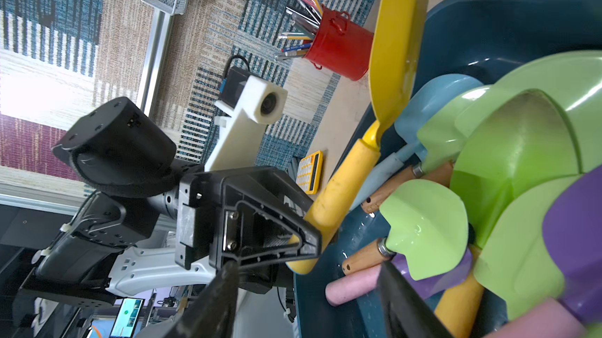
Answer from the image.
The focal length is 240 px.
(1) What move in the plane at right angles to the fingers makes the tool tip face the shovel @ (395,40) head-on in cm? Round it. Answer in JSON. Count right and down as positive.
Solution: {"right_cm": 5, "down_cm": -8}
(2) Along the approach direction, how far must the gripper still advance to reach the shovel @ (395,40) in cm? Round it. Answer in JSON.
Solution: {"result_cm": 8}
